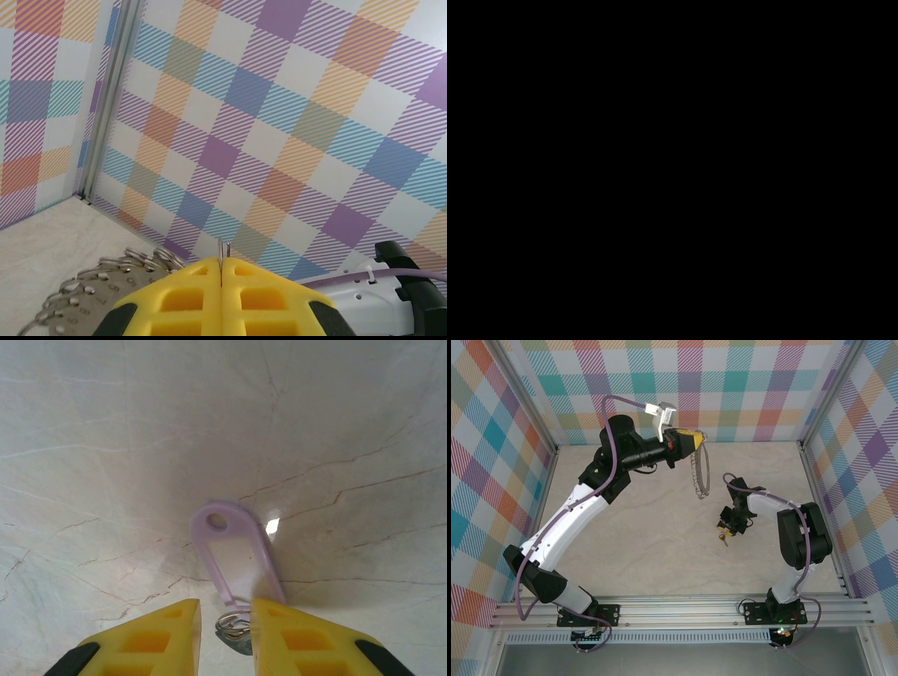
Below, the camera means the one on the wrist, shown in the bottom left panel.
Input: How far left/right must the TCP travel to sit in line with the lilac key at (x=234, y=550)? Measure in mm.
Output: Right: 3 millimetres
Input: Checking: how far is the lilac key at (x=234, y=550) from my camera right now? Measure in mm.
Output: 86 millimetres
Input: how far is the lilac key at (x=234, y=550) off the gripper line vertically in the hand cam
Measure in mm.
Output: Up: 23 millimetres
